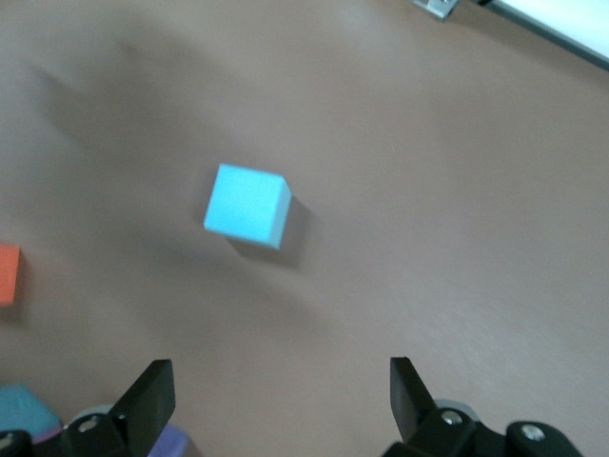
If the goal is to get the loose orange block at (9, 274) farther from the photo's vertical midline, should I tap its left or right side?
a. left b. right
b.
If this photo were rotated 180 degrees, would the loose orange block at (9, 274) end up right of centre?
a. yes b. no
a.
